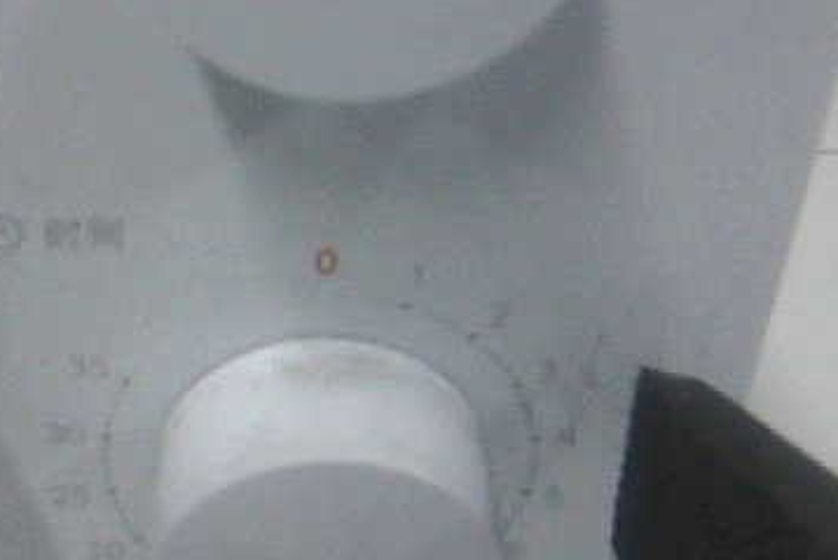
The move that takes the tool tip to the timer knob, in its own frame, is 0.1 inches right, 0.1 inches down and 0.3 inches back.
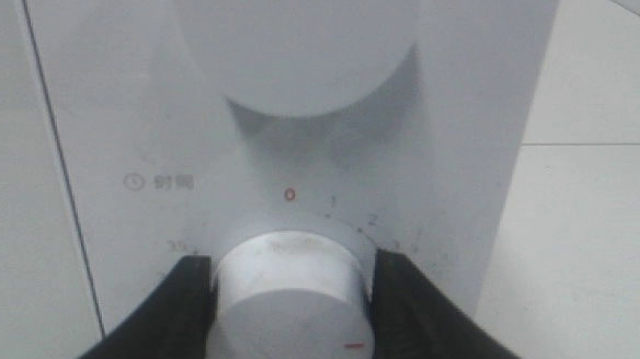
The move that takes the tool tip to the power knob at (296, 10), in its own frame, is 0.0 inches right, 2.5 inches up and 0.8 inches back.
